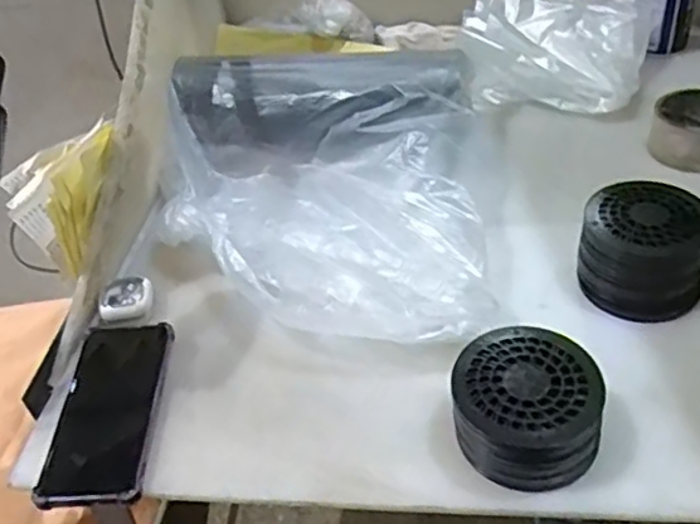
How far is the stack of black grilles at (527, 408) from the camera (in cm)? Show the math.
Edge pixels: (527, 325), (527, 491)
Physical size: about 11.5 cm
Size in the image = 491 - 325 = 166 px
Focal length: about 720 px
Distance = focal length * physical size / size in the image = 720 * 11.5 / 166 = 49.9 cm
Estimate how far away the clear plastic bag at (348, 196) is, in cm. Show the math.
Edge pixels: (159, 222), (482, 222)
Physical size: about 29.9 cm
Size in the image = 482 - 159 = 323 px
Distance = focal length * physical size / size in the image = 720 * 29.9 / 323 = 66.7 cm
